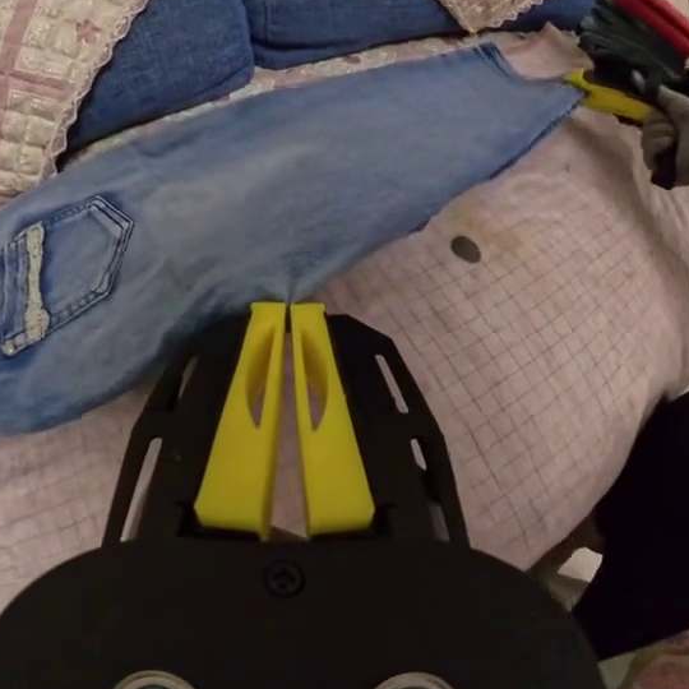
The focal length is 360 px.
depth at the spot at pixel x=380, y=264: 17.9 inches
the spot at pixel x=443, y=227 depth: 19.0 inches
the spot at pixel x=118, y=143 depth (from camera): 20.1 inches
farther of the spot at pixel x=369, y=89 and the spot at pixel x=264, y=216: The spot at pixel x=369, y=89
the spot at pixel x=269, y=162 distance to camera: 19.2 inches
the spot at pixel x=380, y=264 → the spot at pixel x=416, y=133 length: 10.6 inches
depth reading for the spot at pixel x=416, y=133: 21.0 inches
